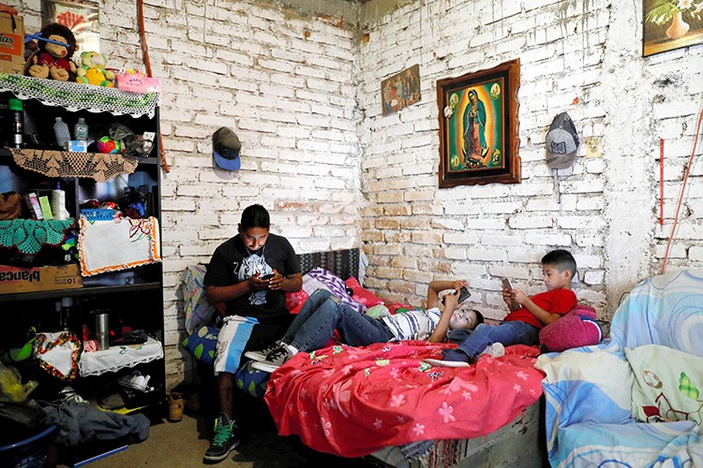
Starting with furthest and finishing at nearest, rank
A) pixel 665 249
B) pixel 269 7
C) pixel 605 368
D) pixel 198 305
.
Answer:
pixel 269 7 → pixel 198 305 → pixel 665 249 → pixel 605 368

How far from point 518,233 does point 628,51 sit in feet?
4.14

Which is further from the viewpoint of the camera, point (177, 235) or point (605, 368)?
point (177, 235)

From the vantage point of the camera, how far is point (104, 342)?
2.89m

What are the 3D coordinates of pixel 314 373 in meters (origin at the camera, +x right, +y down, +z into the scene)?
(-0.18, 0.69, 2.30)

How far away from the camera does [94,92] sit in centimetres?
280

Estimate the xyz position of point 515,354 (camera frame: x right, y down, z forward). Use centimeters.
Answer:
(86, 64, 248)

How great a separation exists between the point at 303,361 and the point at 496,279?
5.33 feet

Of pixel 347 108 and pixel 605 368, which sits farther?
pixel 347 108

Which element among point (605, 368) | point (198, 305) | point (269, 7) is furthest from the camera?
point (269, 7)

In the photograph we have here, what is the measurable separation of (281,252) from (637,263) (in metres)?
2.21

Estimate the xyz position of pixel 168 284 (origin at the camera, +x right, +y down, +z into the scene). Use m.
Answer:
(-1.38, 0.38, 3.54)

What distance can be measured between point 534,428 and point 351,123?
319cm

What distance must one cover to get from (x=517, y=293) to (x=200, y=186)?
2.44 m

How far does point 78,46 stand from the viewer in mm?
3131

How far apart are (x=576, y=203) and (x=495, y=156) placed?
67cm

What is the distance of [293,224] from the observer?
4125 mm

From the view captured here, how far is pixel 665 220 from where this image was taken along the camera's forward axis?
2.58 metres

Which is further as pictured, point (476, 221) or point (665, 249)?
point (476, 221)

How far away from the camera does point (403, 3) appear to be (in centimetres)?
406

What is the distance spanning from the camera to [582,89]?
2.91m

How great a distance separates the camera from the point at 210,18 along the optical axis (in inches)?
145

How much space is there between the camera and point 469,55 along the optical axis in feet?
11.6
